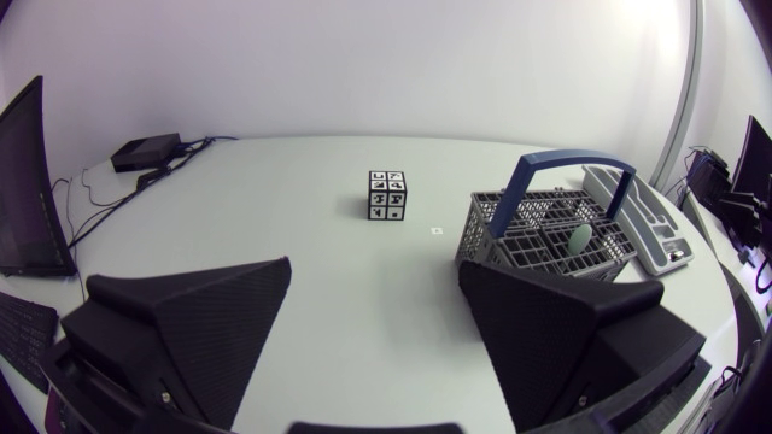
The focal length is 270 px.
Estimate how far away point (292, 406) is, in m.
0.21
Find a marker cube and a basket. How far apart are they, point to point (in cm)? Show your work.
Marker cube: at (386, 195), depth ≈ 42.9 cm
Basket: at (543, 235), depth ≈ 26.7 cm
Gap across the image ≈ 17.9 cm
Depth gap = 42.9 - 26.7 = 16.2 cm
Straight-line distance = √(gap across the image² + depth gap²) = √(17.9² + 16.2²) = 24.1 cm
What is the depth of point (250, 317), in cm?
7.2
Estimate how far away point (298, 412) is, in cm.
20.6
